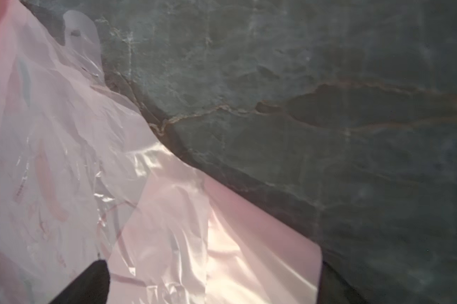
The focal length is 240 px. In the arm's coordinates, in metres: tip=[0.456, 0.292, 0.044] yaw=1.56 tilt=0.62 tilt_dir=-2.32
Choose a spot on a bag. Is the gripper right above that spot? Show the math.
Bag: at (158, 228)
Where the gripper would land: (229, 245)
Error right in the picture ≈ -0.044 m
Error up in the picture ≈ 0.000 m
Picture right, in the arm's axes = (cos(yaw), sin(yaw)) = (cos(1.56), sin(1.56)) = (0.011, 1.000)
Picture up, in the arm's axes = (-sin(yaw), cos(yaw)) = (-1.000, 0.011)
Move = error right × picture right + error up × picture up = -0.044 × (0.011, 1.000) + 0.000 × (-1.000, 0.011) = (0.000, -0.044) m
New position = tip + move = (0.456, 0.292) + (0.000, -0.044) = (0.456, 0.248) m
Distance to move = √(0.000² + (-0.044)²) = 0.044 m
Lined up (within 0.02 m)? 0.044 ≥ 0.02, so no
